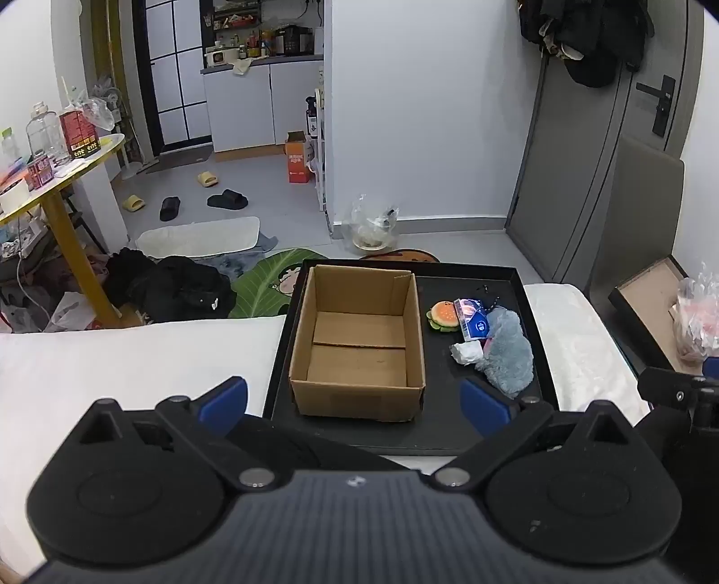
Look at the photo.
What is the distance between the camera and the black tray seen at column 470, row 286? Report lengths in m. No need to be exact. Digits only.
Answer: 0.6
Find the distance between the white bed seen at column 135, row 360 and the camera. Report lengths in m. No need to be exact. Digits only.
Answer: 0.5
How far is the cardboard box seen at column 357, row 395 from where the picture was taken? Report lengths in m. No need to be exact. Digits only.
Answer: 0.4
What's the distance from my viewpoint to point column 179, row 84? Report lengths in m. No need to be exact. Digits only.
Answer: 2.2
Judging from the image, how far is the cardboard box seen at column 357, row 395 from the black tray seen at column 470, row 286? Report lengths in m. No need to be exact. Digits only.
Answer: 0.4
